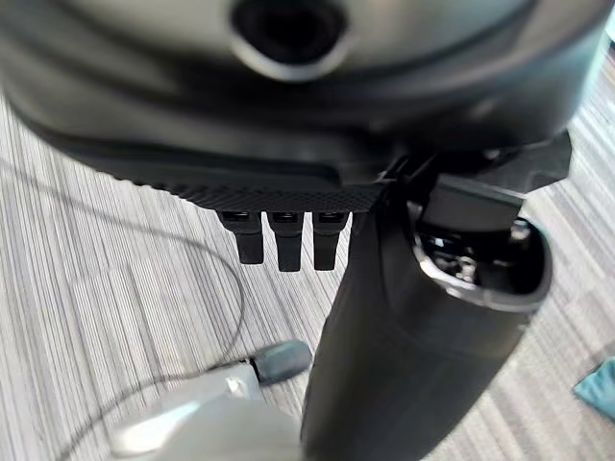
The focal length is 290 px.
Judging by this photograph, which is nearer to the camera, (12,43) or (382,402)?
(12,43)

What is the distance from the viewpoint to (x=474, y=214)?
0.061 metres

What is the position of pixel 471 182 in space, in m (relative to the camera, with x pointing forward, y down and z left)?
(0.058, -0.012, -0.030)

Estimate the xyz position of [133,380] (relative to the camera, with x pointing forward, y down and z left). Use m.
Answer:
(0.567, 0.270, 0.366)

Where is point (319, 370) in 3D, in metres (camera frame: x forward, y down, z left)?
(0.103, 0.045, 0.001)

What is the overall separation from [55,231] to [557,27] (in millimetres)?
886

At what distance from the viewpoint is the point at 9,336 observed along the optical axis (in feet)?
1.892

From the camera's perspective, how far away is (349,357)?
8.0 cm

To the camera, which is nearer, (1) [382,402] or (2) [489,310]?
(2) [489,310]

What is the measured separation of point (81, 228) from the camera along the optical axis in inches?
26.06

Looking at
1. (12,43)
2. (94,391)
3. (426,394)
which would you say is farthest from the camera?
(94,391)

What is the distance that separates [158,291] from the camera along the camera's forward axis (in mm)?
626

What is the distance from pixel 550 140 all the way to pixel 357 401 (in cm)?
7.8

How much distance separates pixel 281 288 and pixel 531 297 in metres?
0.623

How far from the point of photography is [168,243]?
2.173 feet

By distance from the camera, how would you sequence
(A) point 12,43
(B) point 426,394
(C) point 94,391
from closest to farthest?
(A) point 12,43
(B) point 426,394
(C) point 94,391

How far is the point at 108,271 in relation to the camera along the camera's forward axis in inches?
24.88

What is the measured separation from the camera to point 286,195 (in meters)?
0.072

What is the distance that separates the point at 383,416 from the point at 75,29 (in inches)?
4.10

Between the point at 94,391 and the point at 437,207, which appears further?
the point at 94,391

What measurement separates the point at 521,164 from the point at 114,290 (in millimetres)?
747

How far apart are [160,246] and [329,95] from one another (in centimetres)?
71.3

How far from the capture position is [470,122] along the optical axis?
0.054m
